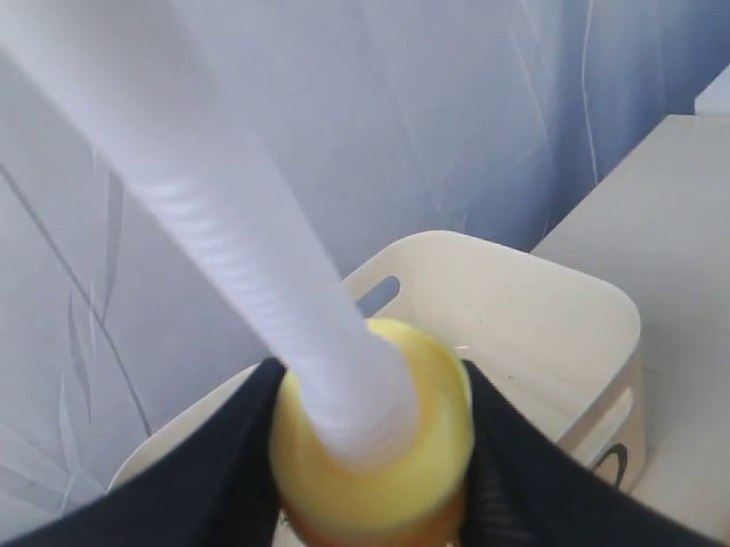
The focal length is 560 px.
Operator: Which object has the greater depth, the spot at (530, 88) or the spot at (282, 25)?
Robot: the spot at (530, 88)
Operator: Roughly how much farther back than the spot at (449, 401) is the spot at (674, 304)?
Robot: 453 millimetres
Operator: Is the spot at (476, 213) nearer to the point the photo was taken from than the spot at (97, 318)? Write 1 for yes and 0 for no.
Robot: 0
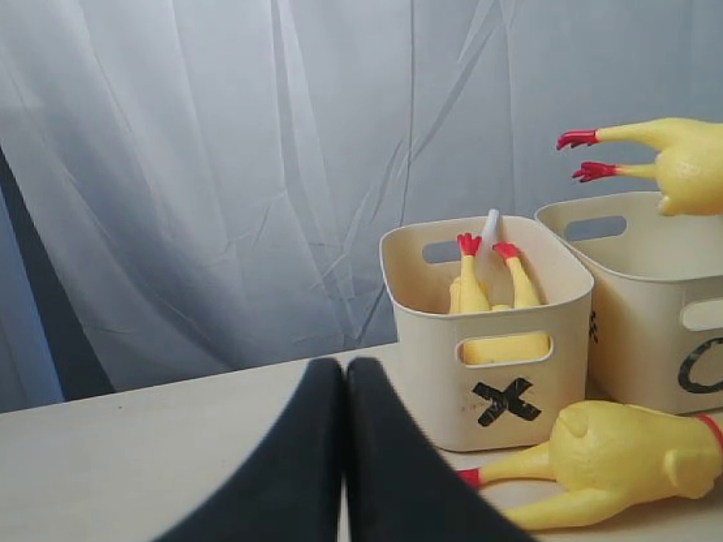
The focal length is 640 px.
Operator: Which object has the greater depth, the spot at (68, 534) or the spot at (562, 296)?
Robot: the spot at (562, 296)
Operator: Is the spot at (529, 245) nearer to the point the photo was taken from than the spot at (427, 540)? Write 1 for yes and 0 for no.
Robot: 0
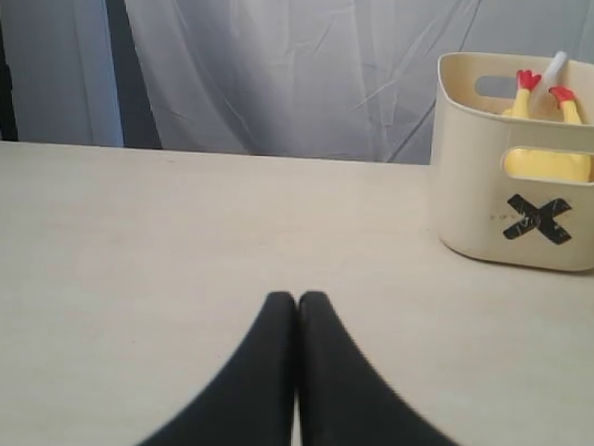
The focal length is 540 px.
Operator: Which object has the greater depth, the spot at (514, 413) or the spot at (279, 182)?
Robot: the spot at (279, 182)
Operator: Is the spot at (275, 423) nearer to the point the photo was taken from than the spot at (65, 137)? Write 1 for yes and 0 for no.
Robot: 1
